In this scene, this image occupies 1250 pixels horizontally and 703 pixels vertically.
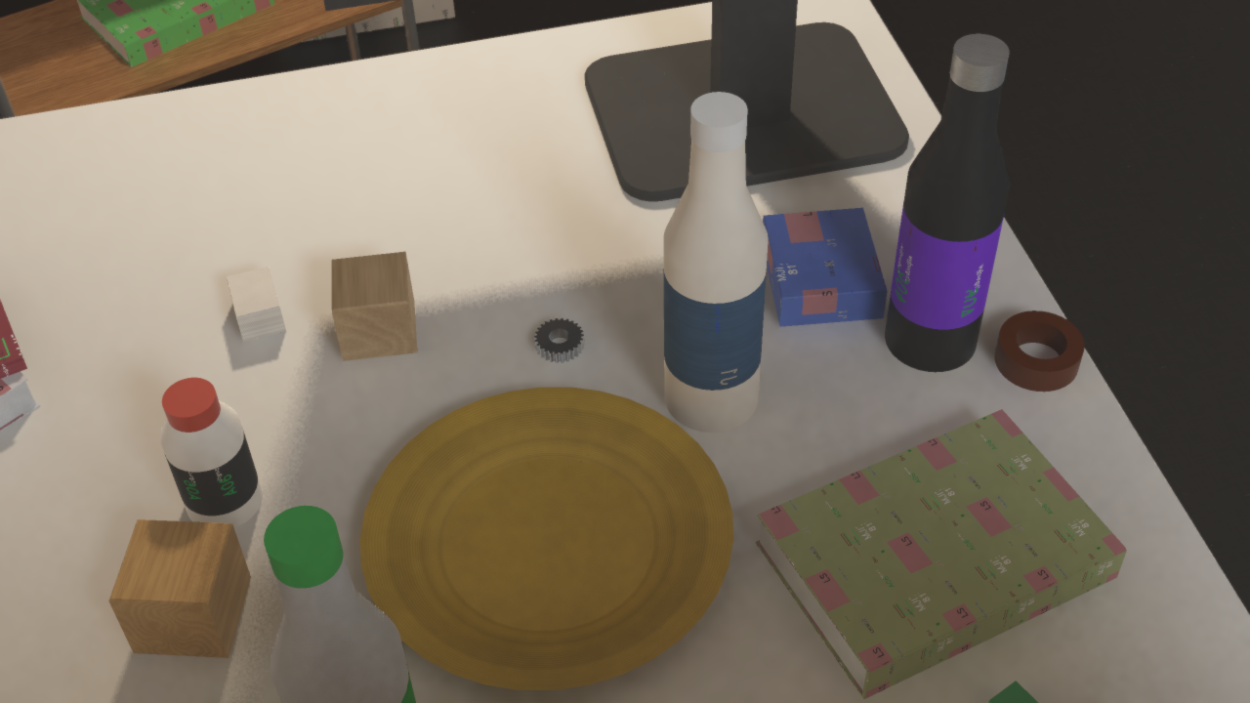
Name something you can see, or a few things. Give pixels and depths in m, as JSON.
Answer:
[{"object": "monitor", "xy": [757, 68], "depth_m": 1.123}, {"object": "bottle", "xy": [951, 218], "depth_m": 0.907}]

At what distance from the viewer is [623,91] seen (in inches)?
47.02

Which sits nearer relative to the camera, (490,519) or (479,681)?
(479,681)

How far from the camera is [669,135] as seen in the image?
1.16 metres

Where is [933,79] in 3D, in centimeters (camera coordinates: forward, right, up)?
(253.5, 50.2, 44.3)

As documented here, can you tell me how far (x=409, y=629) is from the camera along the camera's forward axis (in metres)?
0.86

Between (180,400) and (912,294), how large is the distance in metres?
0.44

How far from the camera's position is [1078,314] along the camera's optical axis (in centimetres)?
216.7

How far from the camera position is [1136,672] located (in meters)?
0.85

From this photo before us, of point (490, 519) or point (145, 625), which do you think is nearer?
point (145, 625)

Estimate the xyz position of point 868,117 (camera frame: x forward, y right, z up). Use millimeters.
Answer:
(1166, 182, 175)

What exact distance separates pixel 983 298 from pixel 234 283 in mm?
490

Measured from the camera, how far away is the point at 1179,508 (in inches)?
36.46

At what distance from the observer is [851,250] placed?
1043 mm

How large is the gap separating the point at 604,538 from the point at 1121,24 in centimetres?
201.9

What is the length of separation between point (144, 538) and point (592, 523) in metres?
0.25

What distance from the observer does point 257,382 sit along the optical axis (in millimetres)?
1012

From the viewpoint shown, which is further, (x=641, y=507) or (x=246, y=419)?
(x=246, y=419)
